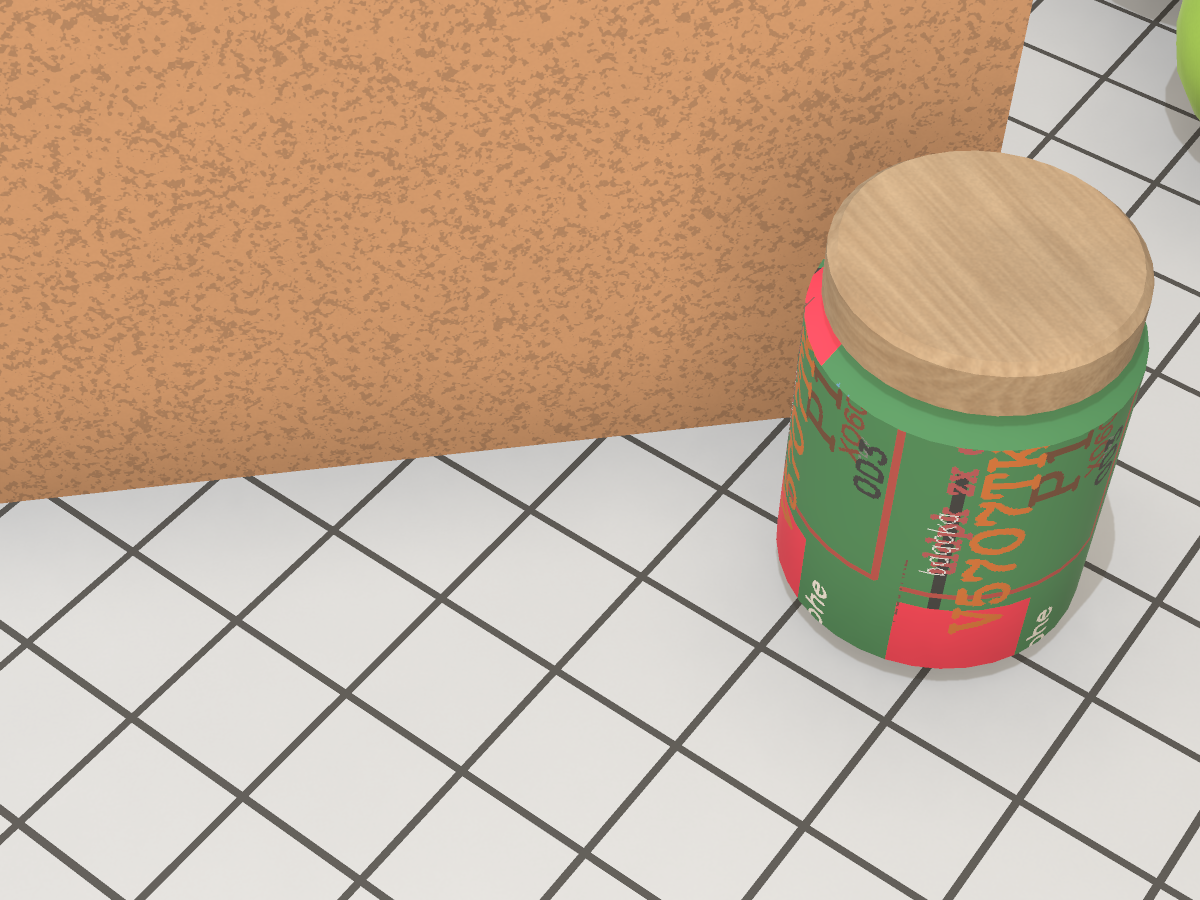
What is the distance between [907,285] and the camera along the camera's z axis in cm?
39.5

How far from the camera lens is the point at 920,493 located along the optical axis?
407 millimetres

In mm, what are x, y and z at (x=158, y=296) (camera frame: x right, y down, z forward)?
(-97, -34, 443)

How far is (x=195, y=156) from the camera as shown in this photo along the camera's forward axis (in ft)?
1.362

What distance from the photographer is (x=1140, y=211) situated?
55.9cm

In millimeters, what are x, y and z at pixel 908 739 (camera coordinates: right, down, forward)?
(68, 64, 444)

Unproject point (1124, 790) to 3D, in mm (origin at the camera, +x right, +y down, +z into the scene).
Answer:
(113, 73, 436)

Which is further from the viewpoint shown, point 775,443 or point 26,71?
point 775,443

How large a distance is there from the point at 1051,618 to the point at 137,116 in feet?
0.737

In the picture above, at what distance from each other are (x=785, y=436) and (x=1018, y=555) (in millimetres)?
94

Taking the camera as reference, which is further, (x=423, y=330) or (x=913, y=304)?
(x=423, y=330)

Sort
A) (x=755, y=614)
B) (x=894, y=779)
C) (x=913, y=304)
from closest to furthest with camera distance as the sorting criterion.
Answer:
(x=913, y=304) → (x=894, y=779) → (x=755, y=614)

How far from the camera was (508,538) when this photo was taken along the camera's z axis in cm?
48.0

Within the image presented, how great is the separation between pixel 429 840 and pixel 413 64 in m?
0.161

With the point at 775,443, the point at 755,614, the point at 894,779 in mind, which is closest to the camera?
the point at 894,779

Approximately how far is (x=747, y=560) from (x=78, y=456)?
160mm

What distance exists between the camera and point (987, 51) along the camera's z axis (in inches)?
16.82

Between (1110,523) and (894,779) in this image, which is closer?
(894,779)

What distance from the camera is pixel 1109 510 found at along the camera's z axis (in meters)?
0.488

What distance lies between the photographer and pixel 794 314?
1.570 feet

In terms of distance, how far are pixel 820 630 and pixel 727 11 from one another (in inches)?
5.63

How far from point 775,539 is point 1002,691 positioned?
0.212 feet

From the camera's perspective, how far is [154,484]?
0.488 m
